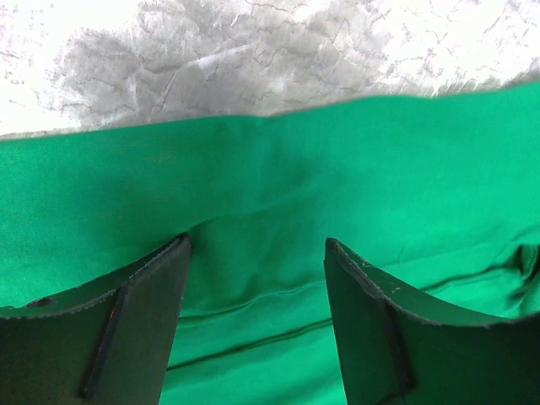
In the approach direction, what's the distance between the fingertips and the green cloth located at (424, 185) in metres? 0.045 meters
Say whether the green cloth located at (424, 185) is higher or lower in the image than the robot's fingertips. higher
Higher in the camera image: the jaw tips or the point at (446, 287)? the jaw tips
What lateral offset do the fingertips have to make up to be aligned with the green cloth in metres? 0.093 meters right
